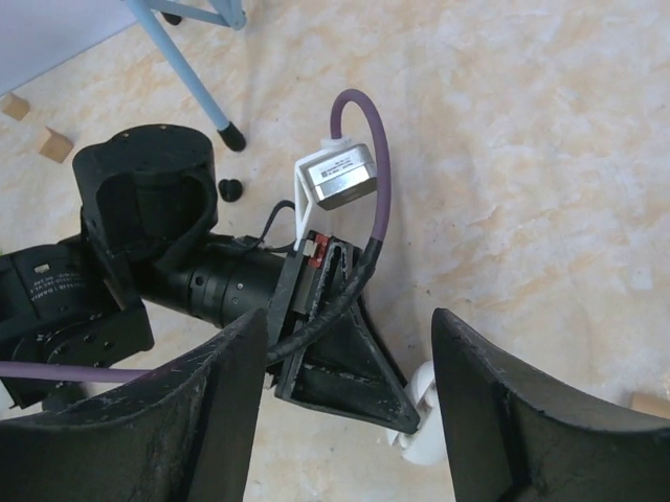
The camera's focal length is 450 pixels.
Between the spot at (654,345) and the spot at (140,103), the one lying at greater depth is the spot at (140,103).
Between the spot at (476,275) and the spot at (563,366), the one lying at greater depth is the spot at (476,275).
Between the spot at (484,224) and the spot at (66,109), the one lying at greater depth is the spot at (66,109).
From the lens, the spot at (371,161) is about 27 centimetres away.
Straight-line distance, the spot at (563,366) to the spot at (371,161): 17 centimetres.
The spot at (484,224) lies at a distance from the spot at (140,103) of about 45 centimetres.
